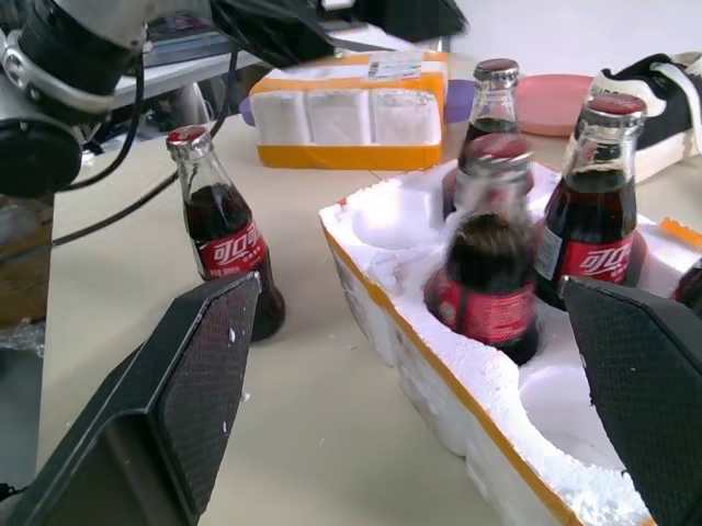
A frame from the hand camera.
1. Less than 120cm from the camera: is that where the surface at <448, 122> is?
yes
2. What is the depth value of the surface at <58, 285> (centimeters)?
Looks like 46.0cm.
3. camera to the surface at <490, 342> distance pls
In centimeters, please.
It's about 23.4cm away.
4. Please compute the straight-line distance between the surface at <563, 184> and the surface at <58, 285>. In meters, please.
Close to 0.488m.
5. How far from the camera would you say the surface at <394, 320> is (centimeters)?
Maybe 25.2cm.
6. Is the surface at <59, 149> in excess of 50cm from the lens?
no
